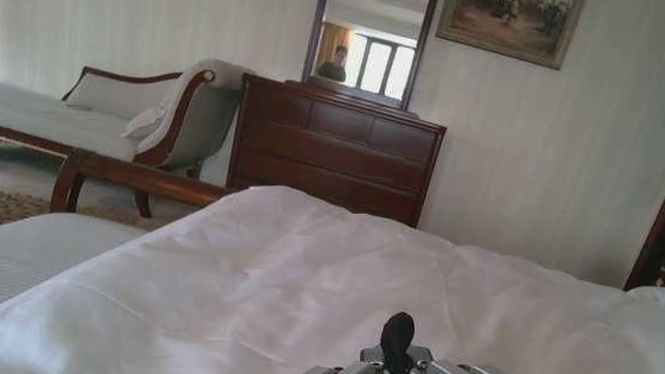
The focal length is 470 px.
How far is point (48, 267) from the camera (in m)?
0.908
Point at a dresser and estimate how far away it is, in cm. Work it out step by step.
Pixel: (362, 156)
Edges: (236, 129), (433, 170)
Span in pixels = √((433 - 236)² + (170 - 129)²) = 201 px
True span ≈ 114.6 cm
Depth = focal length · true span / span in pixels = 470 · 114.6 / 201 = 268.0 cm
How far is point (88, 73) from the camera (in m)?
2.998
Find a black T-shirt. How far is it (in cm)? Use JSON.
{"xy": [329, 70], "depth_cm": 296.3}
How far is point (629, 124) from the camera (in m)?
2.973
